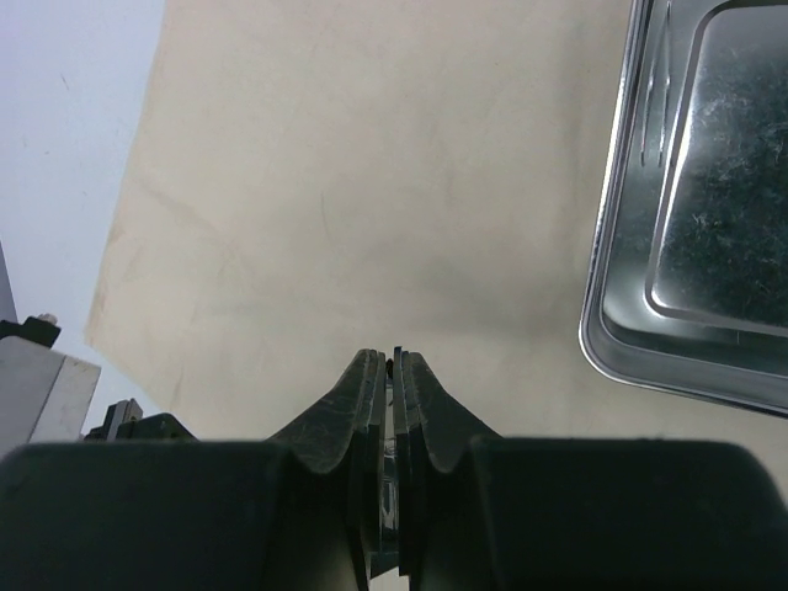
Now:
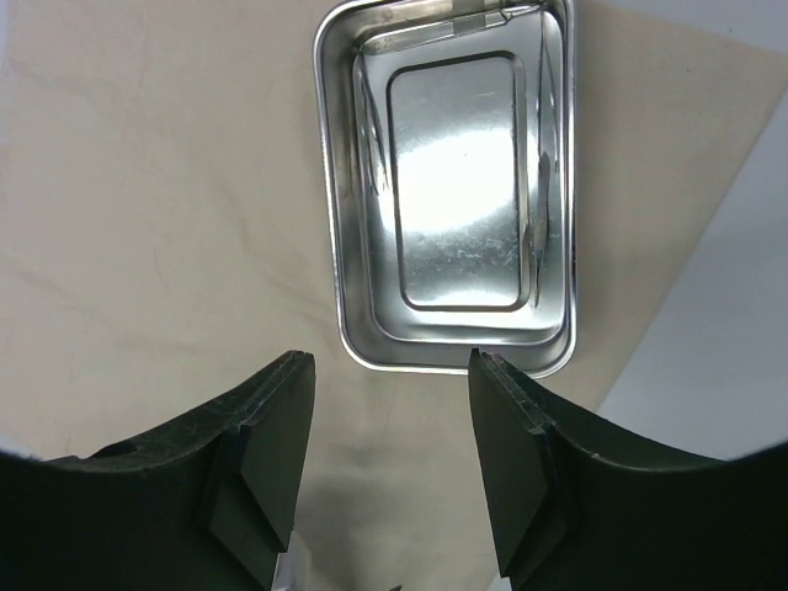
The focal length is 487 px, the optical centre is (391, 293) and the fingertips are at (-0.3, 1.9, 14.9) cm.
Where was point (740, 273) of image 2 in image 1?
out of view
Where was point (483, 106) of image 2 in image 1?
out of view
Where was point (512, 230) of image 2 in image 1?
out of view
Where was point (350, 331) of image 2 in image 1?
[588, 328]
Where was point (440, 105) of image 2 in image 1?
[772, 59]
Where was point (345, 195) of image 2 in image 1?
[621, 160]
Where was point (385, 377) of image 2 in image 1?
[598, 384]
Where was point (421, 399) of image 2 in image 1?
[637, 419]
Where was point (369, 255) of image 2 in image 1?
[614, 236]
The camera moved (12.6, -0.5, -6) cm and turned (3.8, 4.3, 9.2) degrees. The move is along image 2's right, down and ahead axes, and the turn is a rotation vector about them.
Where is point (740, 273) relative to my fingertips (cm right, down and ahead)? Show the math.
In image 1: out of view, so can't triangulate
Estimated depth ≈ 29.0 cm
Right of the camera ≈ 21.1 cm
Down from the camera ≈ -1.2 cm
From the fingertips = (right, down, depth) − fingertips = (21.1, -1.2, 29.0) − (-0.3, 1.9, 14.9) = (21.4, -3.1, 14.1) cm
Would the fingertips close on that exact spot? no
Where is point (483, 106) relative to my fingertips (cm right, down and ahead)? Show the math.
In image 1: out of view, so can't triangulate
Estimated depth ≈ 31.9 cm
Right of the camera ≈ 6.1 cm
Down from the camera ≈ -12.4 cm
From the fingertips = (right, down, depth) − fingertips = (6.1, -12.4, 31.9) − (-0.3, 1.9, 14.9) = (6.4, -14.3, 17.0) cm
Would the fingertips close on that exact spot? no
